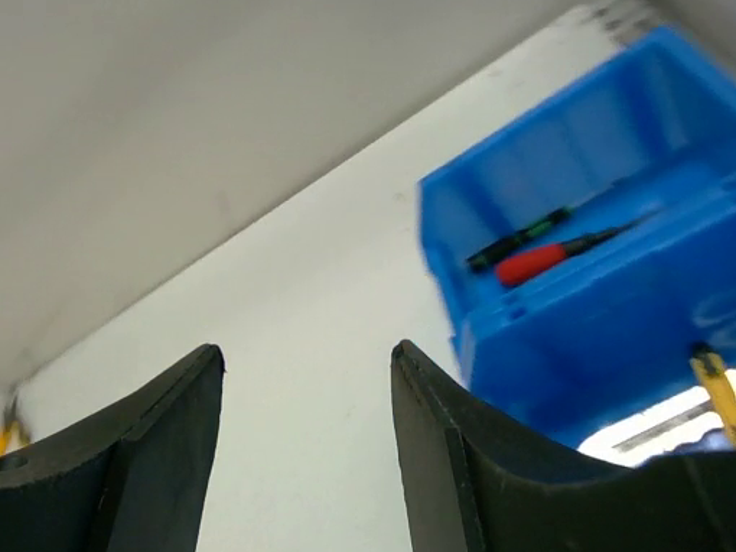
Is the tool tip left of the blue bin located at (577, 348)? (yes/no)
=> yes
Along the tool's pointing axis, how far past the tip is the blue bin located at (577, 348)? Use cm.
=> 11.7 cm
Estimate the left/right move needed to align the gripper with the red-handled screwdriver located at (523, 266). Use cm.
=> right by 16.6 cm
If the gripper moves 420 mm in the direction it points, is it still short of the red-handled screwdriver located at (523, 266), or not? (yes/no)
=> no
